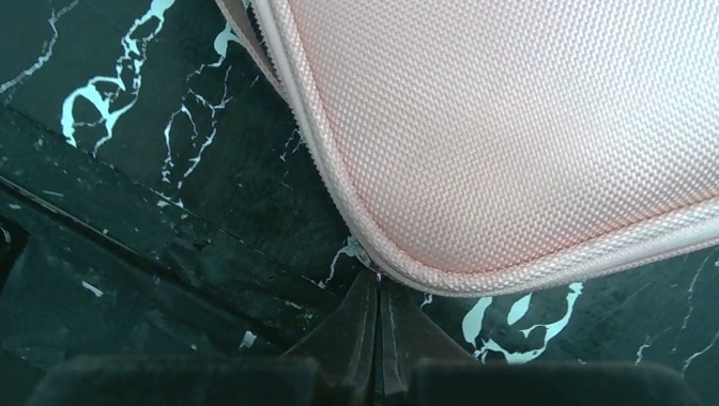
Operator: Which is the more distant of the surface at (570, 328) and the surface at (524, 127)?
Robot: the surface at (570, 328)
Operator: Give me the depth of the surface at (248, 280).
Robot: 21.5 centimetres
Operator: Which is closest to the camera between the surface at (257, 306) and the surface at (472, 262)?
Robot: the surface at (472, 262)
